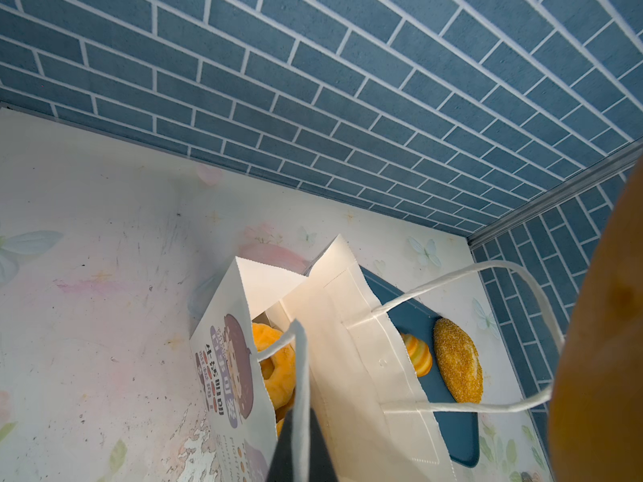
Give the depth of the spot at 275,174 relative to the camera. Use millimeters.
610 millimeters from the camera.
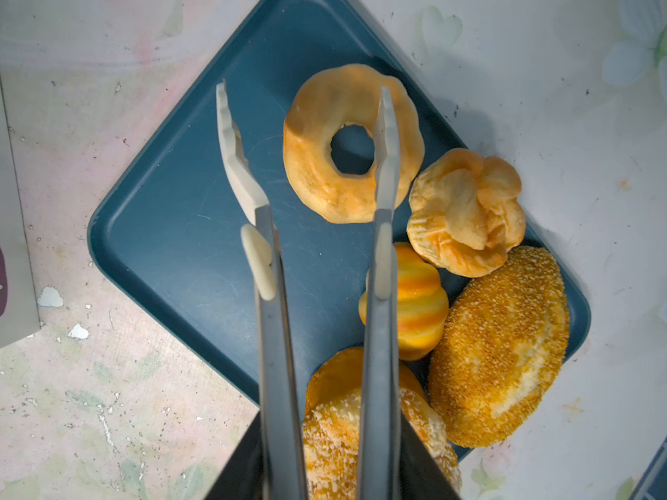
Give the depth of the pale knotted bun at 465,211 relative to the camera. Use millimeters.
181 millimeters from the camera.
